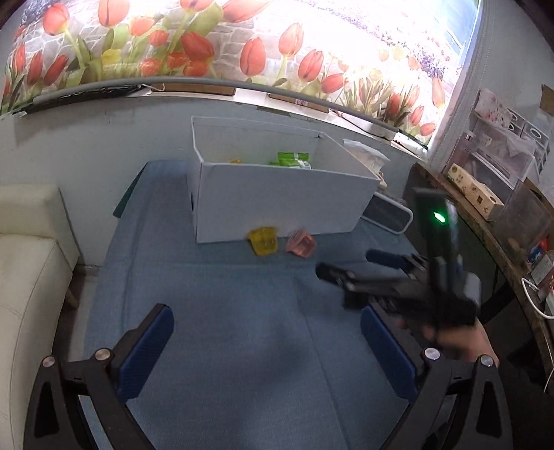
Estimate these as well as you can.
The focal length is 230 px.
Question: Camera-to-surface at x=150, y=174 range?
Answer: It's roughly 38.9 centimetres from the lens.

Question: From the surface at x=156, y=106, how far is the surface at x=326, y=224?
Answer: Roughly 48.4 centimetres in a straight line.

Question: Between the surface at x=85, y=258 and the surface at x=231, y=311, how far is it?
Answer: Estimated: 86.2 centimetres.

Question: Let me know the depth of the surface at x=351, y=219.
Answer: The depth is 39.1 centimetres.

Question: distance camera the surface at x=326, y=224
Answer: That's 37.4 centimetres.

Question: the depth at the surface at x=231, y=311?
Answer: 23.5 centimetres, roughly.

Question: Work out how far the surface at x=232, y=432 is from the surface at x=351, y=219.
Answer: About 36.3 centimetres.

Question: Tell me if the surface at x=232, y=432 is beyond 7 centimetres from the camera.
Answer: Yes

